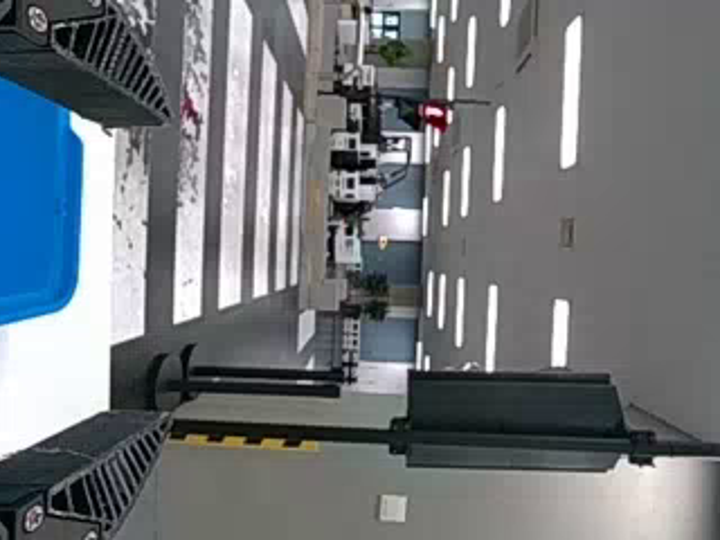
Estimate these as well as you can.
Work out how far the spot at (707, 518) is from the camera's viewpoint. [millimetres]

2214 mm

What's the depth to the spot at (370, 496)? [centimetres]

228.5 cm

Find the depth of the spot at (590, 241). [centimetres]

373.5 cm

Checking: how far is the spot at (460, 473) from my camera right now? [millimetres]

2262 mm

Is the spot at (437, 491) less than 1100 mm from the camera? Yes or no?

no

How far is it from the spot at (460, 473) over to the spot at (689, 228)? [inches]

69.1 in

